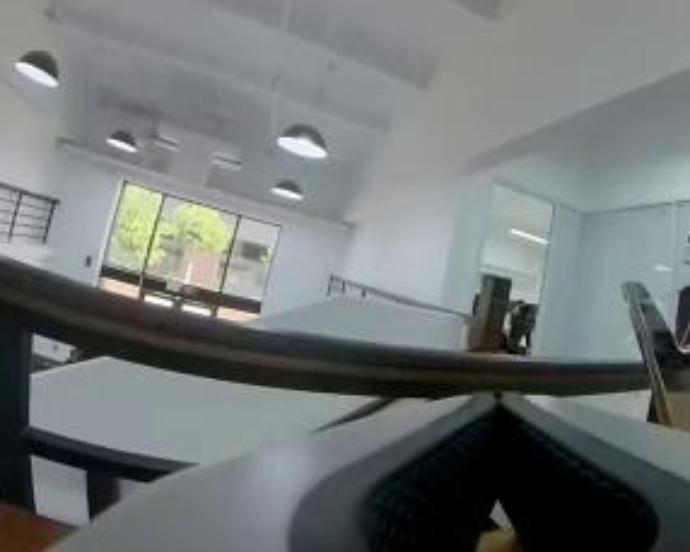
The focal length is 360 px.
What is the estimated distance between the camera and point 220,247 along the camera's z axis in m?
6.74

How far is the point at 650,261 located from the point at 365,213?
409.6 cm

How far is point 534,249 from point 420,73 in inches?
97.46

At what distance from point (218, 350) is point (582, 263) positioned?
3.92 m

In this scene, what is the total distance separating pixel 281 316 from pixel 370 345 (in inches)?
58.19

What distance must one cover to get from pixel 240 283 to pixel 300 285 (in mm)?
1096

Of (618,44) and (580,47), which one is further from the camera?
(580,47)

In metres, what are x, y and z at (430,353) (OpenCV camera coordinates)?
(0.140, 0.136, 0.620)

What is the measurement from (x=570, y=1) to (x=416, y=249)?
107.10 inches

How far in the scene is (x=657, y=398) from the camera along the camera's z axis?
18.7 centimetres

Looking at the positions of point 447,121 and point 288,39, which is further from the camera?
point 288,39

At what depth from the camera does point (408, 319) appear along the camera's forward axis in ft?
7.11

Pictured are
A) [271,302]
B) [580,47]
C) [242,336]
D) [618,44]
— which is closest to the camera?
[242,336]

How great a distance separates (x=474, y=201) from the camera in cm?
310.8

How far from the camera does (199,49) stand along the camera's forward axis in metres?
4.39

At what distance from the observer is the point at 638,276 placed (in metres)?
2.68

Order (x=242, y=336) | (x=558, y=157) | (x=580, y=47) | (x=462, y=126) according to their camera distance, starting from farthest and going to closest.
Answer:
(x=558, y=157)
(x=462, y=126)
(x=580, y=47)
(x=242, y=336)

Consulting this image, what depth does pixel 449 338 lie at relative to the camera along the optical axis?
2233 mm

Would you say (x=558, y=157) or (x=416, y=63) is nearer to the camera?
(x=558, y=157)

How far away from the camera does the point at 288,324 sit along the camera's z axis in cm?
202.6

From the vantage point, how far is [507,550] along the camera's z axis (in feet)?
1.62

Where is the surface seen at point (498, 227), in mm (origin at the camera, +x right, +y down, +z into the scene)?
(1629, -506, 3679)

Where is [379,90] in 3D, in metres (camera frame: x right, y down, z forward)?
(0.320, -2.329, 4.293)
